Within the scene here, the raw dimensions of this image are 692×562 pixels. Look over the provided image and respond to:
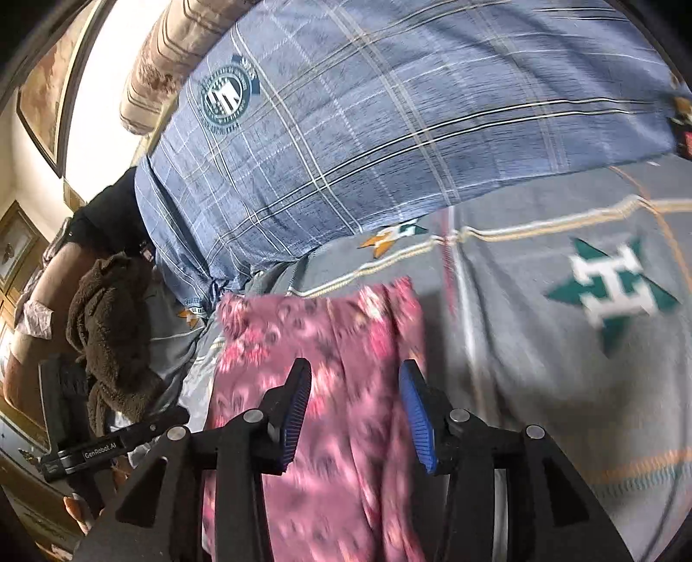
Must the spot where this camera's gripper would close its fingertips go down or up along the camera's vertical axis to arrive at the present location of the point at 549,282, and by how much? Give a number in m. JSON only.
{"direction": "up", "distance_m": 0.045}

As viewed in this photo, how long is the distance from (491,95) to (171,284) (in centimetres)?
74.2

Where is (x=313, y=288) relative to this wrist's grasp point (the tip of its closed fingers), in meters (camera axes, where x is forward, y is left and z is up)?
(0.230, 0.049, 0.044)

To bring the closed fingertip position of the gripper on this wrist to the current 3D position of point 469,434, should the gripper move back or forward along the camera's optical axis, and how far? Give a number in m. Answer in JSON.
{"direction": "back", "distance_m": 0.062}

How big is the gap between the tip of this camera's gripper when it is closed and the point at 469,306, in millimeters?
98

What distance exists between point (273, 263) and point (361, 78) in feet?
1.14

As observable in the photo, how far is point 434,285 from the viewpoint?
0.681ft

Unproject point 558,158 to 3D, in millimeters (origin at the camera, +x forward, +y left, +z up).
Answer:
(206, -244, 159)

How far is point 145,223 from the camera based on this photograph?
21.77 inches

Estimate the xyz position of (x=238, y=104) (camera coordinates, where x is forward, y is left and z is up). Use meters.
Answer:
(0.319, 0.177, 0.305)

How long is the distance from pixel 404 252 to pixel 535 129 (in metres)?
0.22

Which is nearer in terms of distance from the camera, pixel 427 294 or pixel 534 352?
pixel 534 352

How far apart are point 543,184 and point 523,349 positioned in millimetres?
193

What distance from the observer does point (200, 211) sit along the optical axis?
468 mm

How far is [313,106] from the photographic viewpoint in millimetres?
295

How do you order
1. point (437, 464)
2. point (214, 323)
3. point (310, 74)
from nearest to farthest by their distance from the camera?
point (437, 464)
point (310, 74)
point (214, 323)

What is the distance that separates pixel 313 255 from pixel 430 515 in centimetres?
37.3

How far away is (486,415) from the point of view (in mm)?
121

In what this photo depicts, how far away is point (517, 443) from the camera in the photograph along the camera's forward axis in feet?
0.20

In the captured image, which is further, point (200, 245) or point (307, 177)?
point (200, 245)

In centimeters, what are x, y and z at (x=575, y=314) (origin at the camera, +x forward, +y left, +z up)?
(11.8, -13.8, -1.2)

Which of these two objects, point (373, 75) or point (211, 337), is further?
point (211, 337)

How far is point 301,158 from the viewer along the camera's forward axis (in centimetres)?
34.5

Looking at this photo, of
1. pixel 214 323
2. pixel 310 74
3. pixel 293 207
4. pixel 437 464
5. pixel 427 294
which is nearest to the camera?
pixel 437 464

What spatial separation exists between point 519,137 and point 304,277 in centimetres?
34.9

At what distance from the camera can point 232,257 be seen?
1.646 ft

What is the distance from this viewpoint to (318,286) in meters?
0.36
